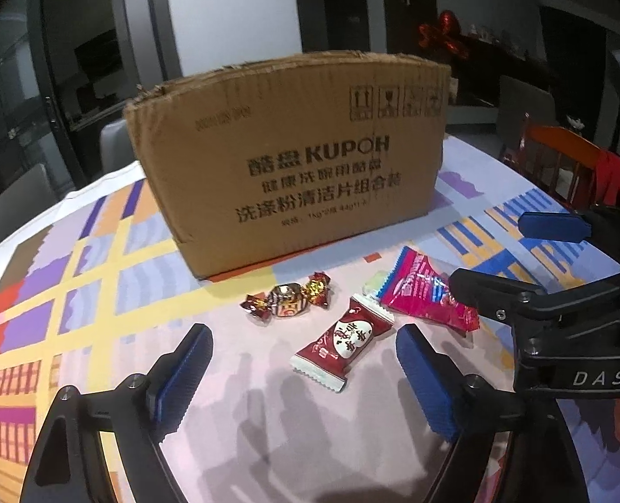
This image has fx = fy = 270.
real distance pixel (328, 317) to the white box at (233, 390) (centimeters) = no white box visible
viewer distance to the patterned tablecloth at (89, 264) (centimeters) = 24.8
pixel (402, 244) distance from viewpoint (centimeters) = 22.8
